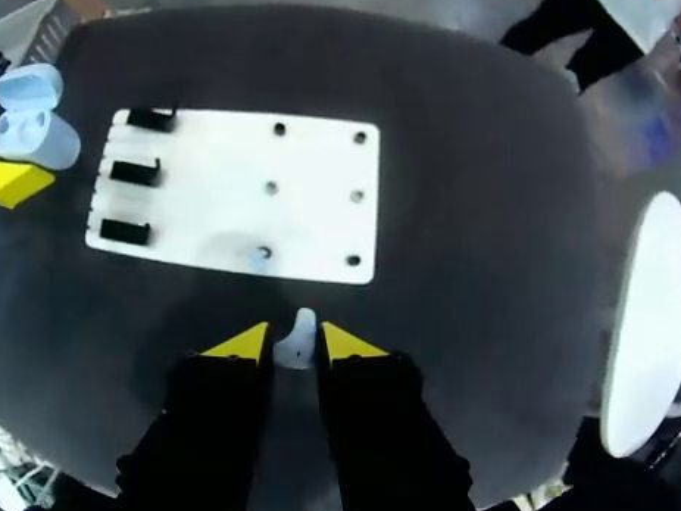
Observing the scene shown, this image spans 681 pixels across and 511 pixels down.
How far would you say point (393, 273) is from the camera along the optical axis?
292 millimetres

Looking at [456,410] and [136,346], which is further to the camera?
[456,410]

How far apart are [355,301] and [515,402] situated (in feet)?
0.79

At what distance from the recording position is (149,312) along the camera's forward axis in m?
0.26

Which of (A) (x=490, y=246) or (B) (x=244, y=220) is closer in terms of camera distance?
(B) (x=244, y=220)

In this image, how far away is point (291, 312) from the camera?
27.8 cm

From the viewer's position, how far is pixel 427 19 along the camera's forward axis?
1.14 m

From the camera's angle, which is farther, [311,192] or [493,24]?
[493,24]

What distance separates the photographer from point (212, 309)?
26.8 cm

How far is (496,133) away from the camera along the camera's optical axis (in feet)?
1.04

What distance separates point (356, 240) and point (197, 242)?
0.15 meters

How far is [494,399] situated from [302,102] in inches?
15.32

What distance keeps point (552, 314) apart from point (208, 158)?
42.4cm

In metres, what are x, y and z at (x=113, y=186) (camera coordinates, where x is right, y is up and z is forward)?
(-0.233, 0.065, 0.255)

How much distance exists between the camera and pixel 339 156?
28.7 cm

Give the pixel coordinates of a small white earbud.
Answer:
(294,340)

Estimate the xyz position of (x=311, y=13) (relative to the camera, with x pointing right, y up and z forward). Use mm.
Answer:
(-29, 297, 301)

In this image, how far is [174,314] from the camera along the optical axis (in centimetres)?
26.3
